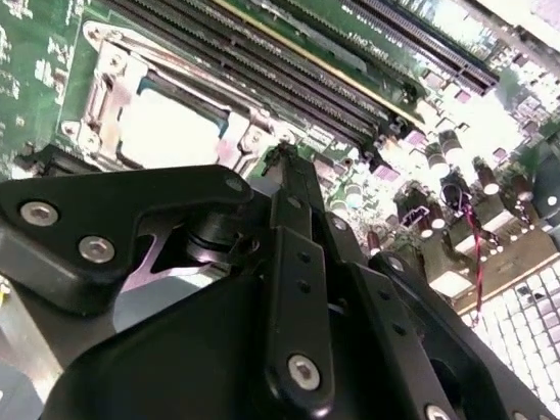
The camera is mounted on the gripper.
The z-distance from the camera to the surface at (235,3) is 12.5 centimeters.
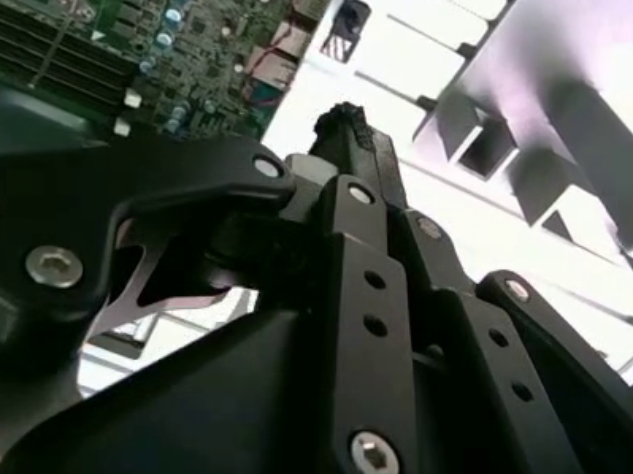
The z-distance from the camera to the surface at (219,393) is 7.4 centimeters.
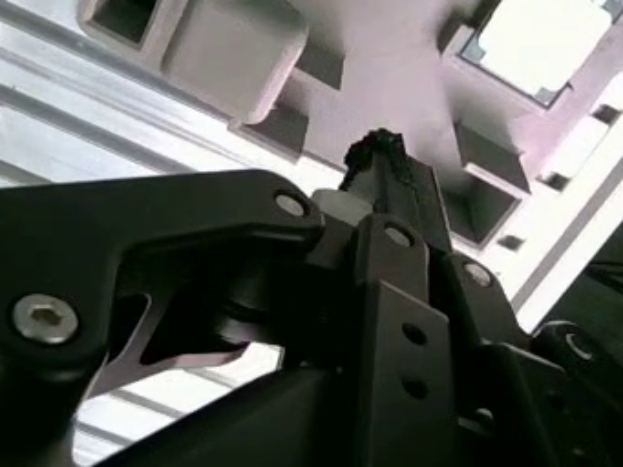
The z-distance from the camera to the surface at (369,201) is 14.7 centimeters.
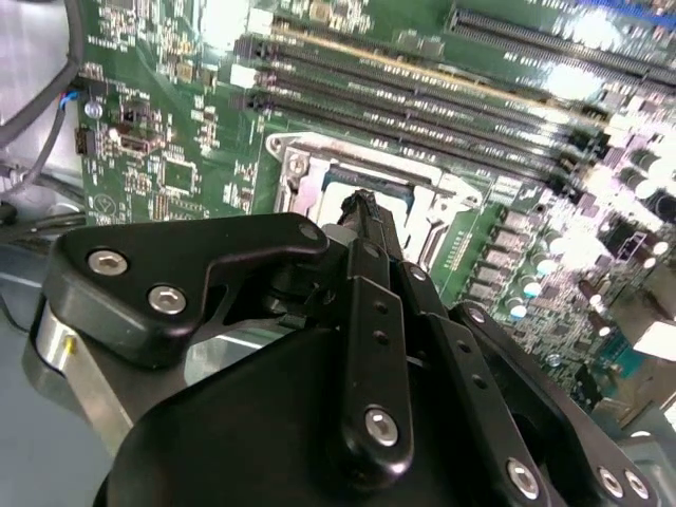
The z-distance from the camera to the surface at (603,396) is 21.6 centimeters.
